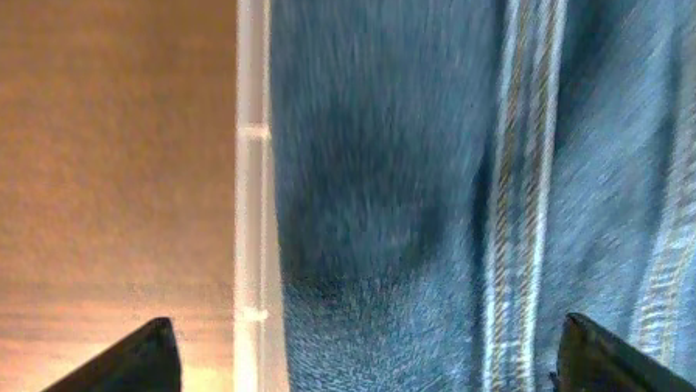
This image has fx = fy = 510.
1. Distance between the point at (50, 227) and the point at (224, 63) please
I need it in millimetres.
139
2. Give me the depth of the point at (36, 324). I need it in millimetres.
305
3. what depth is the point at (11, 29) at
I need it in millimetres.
289
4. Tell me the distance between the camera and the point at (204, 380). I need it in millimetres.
296
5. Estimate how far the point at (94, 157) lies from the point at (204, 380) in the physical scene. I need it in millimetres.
141
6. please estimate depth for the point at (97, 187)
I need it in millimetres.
292
